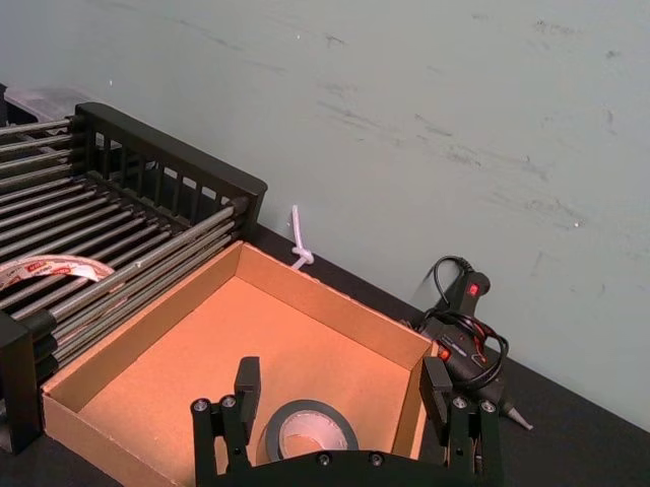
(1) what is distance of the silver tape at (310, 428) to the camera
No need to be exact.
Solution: 273 millimetres
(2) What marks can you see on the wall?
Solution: The wall has dark scuffs and smudges scattered across it.
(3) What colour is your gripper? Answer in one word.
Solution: Black
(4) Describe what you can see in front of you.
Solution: An open cardboard box with a roll of tape inside sits on a dark surface against a wall, between a rack of metal bars and a corded tool that looks like a glue gun.
